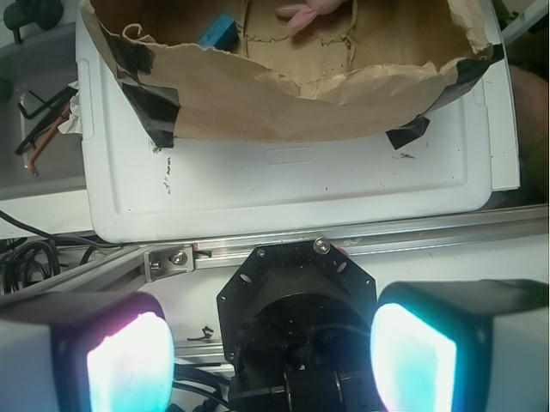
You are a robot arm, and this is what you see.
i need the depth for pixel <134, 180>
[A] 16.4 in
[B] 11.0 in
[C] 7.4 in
[B] 11.0 in
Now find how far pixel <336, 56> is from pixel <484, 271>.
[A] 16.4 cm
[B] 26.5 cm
[B] 26.5 cm
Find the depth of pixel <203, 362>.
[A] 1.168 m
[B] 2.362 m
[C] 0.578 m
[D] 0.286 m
[D] 0.286 m
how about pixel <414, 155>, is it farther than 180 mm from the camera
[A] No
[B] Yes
[B] Yes
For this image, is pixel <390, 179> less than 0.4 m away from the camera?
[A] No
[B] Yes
[B] Yes
